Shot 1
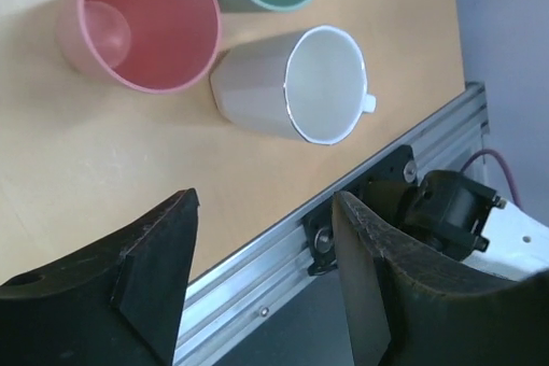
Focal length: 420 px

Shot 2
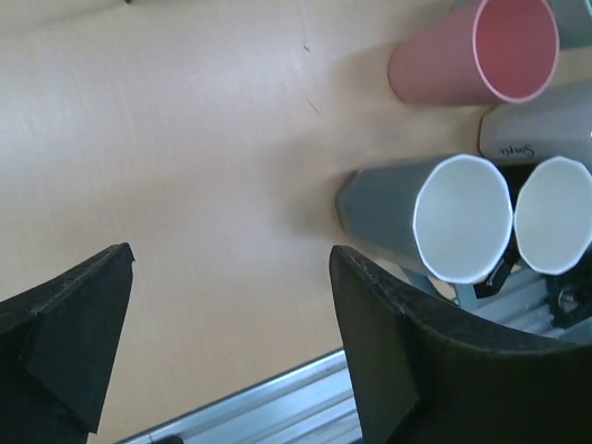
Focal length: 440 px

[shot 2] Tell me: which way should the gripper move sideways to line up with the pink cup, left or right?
right

